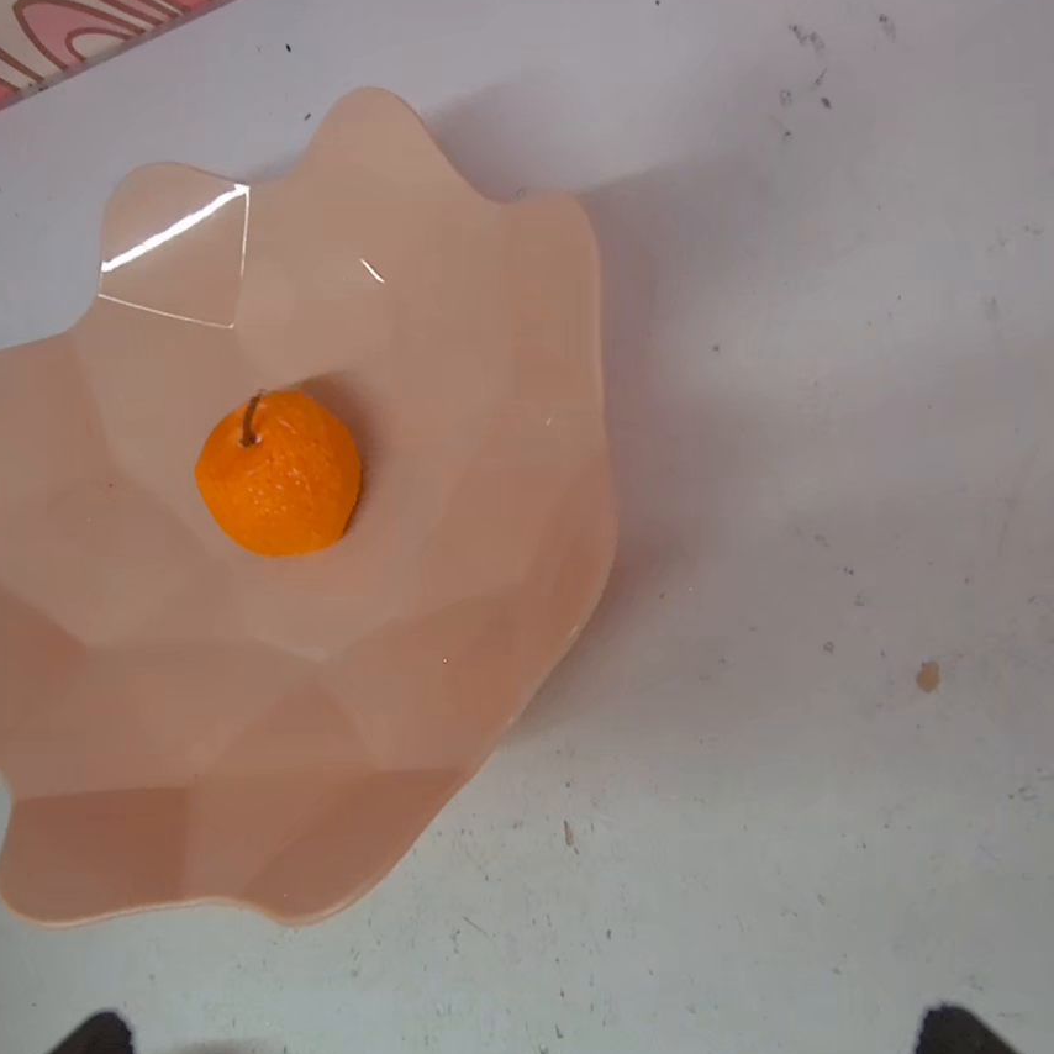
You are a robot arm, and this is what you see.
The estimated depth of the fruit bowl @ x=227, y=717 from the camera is 28.9cm.
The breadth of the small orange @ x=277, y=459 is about 5.2cm.
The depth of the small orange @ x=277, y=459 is 27.5cm.
